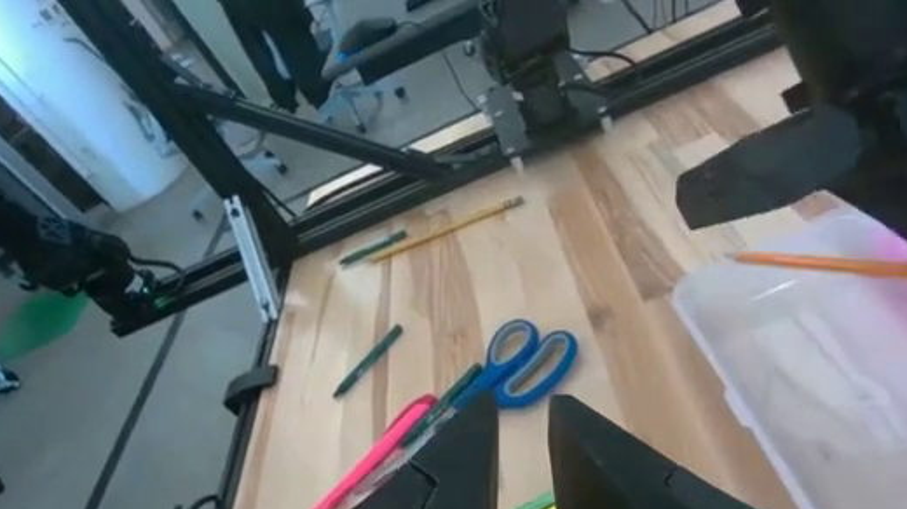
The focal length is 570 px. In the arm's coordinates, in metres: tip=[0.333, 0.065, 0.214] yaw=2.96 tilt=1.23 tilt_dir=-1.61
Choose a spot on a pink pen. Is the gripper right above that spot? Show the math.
Pink pen: at (415, 410)
Where the gripper would land: below the picture
Error right in the picture ≈ -0.145 m
Error up in the picture ≈ 0.210 m
Picture right, in the arm's axes = (cos(yaw), sin(yaw)) = (cos(2.96), sin(2.96)) = (-0.984, 0.181)
Picture up, in the arm's axes = (-sin(yaw), cos(yaw)) = (-0.181, -0.984)
Move = error right × picture right + error up × picture up = -0.145 × (-0.984, 0.181) + 0.210 × (-0.181, -0.984) = (0.105, -0.233) m
New position = tip + move = (0.333, 0.065) + (0.105, -0.233) = (0.438, -0.168) m
Length of the move = √(0.105² + (-0.233)²) = 0.256 m
Lined up (within 0.02 m)? 0.256 ≥ 0.02, so no
